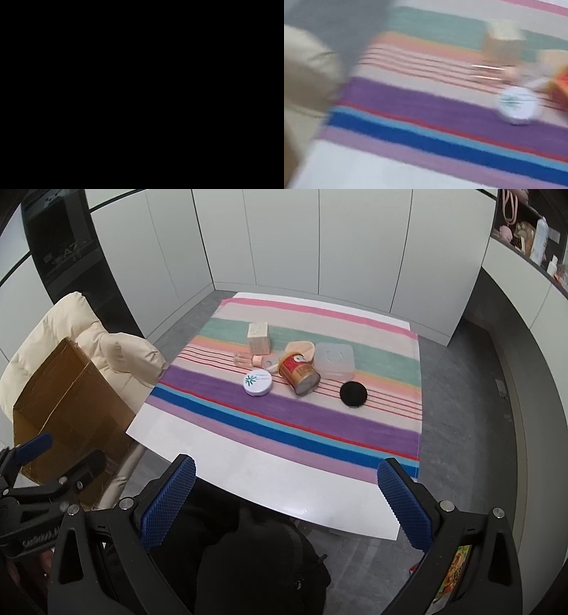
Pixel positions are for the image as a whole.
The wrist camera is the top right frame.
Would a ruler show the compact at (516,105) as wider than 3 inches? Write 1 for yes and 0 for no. 0
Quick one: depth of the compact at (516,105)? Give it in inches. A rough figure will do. Estimated at 16 inches.
